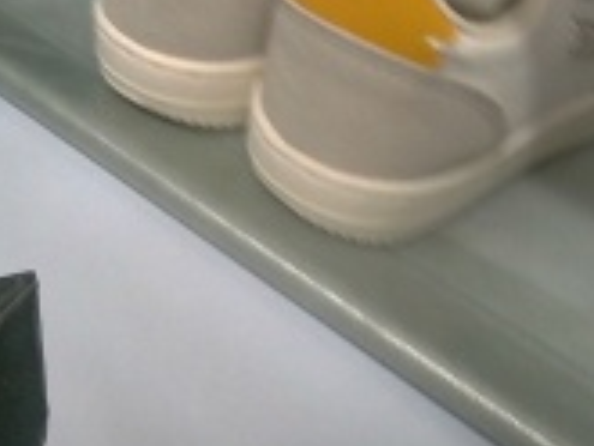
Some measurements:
| camera-to-surface at (459, 84) distance | 17.3 centimeters |
| distant one of the surface at (120, 84), the surface at (275, 379) | the surface at (120, 84) |
| depth at the surface at (448, 289) | 19.3 centimeters |
